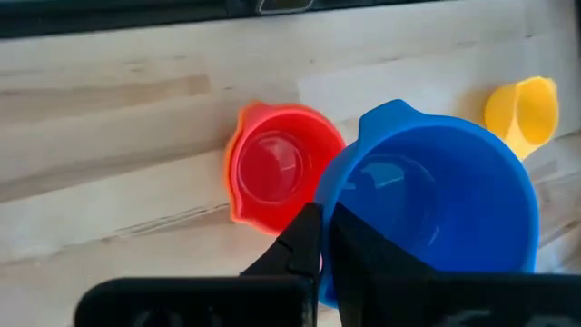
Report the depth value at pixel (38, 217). Estimated at 7.2 inches.
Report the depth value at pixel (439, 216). Estimated at 5.4 inches.
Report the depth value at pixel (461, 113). Estimated at 12.6 inches.
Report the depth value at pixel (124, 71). Estimated at 7.8 inches.
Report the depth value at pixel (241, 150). Estimated at 7.0 inches.
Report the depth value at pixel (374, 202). Estimated at 5.4 inches.
